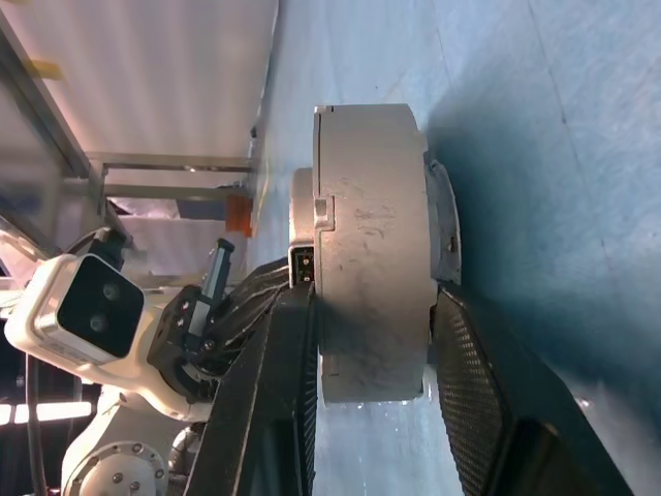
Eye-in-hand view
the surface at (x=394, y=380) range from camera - 10 centimetres
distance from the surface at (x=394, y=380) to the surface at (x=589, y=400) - 4 centimetres
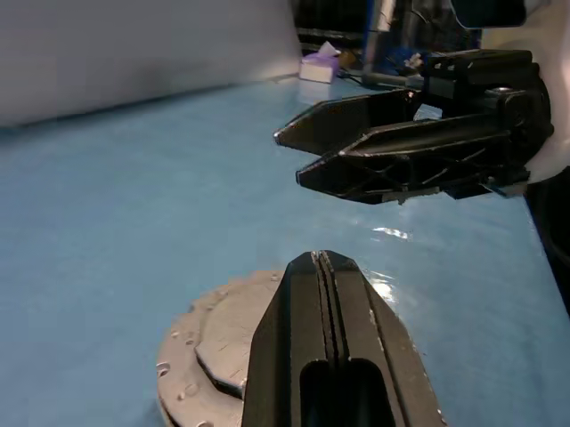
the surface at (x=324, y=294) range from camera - 8 centimetres
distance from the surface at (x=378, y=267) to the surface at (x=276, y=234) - 9 centimetres
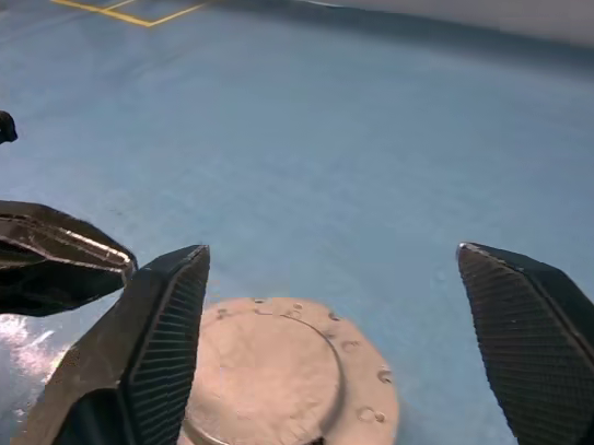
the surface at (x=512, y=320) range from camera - 8 centimetres
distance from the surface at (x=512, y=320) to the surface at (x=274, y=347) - 9 centimetres
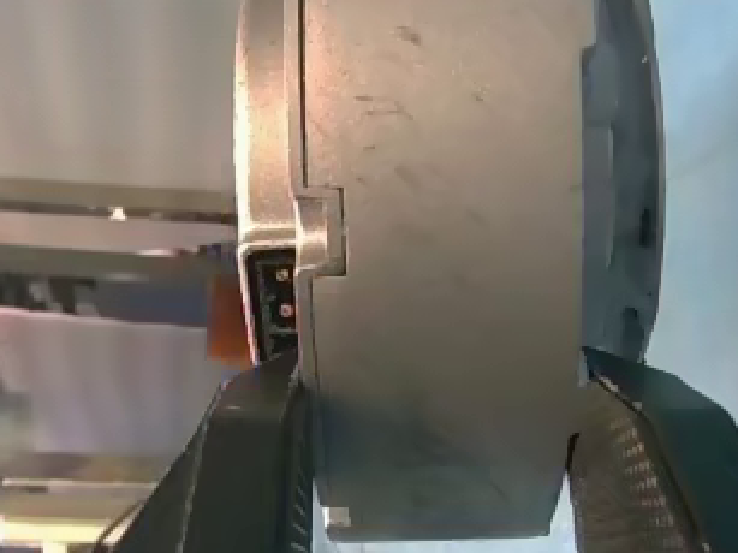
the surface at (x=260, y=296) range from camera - 10 centimetres
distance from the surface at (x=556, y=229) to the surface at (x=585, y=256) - 2 centimetres
